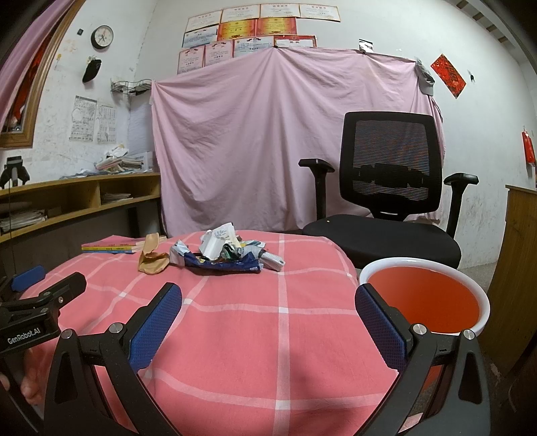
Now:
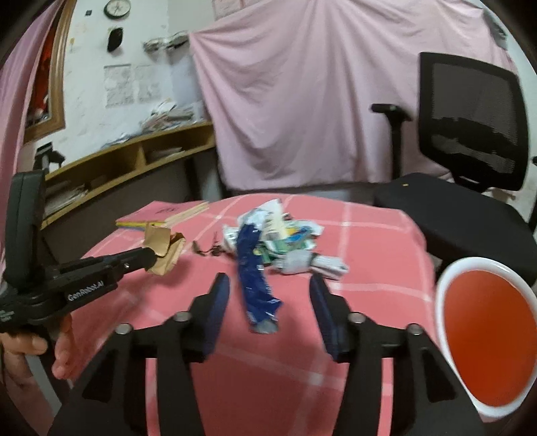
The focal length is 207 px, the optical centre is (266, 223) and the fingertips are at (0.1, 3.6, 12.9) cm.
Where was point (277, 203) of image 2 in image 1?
[231, 225]
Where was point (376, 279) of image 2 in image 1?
[307, 266]
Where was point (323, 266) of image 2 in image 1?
[268, 259]
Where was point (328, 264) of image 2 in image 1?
[272, 258]
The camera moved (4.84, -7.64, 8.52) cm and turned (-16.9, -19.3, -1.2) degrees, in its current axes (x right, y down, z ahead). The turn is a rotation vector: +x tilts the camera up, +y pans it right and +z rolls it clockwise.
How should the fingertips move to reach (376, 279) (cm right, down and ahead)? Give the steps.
Same point in image 1: (307, 266)
Lens distortion: too large to triangulate
Estimated depth ≈ 18.5 cm
Right of the camera ≈ 11.2 cm
Down from the camera ≈ 5.7 cm
Offset = (right, down, depth) − fingertips = (11.2, 5.7, 18.5) − (0.1, 3.6, 12.9) = (11.1, 2.1, 5.6) cm
Between the fingers? no
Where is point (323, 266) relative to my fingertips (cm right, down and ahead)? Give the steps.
Same point in image 1: (268, 259)
Lens distortion: small
Without the rotation = (268, 259) rotated by (16.9, 19.3, 1.2) degrees = (341, 198)
Disparity in y = 198 − 266 = -68 px
Pixels from centre = 198 − 223 = -25 px
Depth = (focal length × move down − pixels from centre × move ahead) / disparity = (207 × (-7.64) − (-25) × 8.52) / (-68) = (-1581.48 − (-213)) / (-68) = -1368.48 / (-68) = 20.1 cm
Right of the camera ≈ 5.7 cm
Down from the camera ≈ 4.3 cm
Offset = (right, down, depth) − fingertips = (5.7, 4.3, 20.1) − (0.1, 3.6, 12.9) = (5.6, 0.7, 7.2) cm
Between the fingers? no
